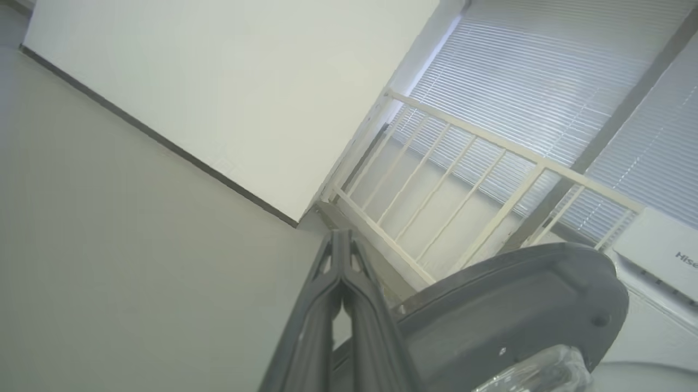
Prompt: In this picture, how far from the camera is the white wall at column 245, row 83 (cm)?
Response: Around 133.0 cm.

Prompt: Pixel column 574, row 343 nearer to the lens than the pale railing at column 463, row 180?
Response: Yes

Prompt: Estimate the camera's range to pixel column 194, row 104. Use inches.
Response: About 53.0 in.

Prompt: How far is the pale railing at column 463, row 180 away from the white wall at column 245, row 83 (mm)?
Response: Straight line: 1277 mm.

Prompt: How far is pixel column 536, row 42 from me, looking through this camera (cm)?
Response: Estimated at 146.4 cm.

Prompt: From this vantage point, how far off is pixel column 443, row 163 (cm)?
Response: Looks like 155.8 cm.

